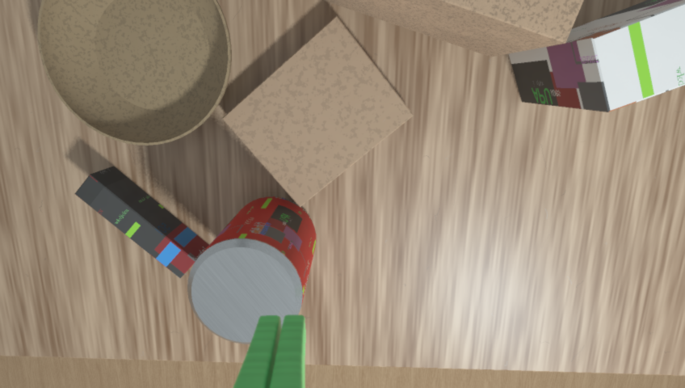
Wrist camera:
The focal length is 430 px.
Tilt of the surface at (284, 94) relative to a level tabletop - 0°
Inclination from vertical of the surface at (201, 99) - 55°
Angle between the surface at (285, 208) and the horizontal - 90°
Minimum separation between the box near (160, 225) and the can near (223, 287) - 2.1 cm
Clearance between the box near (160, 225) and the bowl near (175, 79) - 3.4 cm
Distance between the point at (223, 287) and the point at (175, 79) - 17.2 cm
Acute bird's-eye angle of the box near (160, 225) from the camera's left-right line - 43°
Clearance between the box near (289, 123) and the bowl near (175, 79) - 1.0 cm
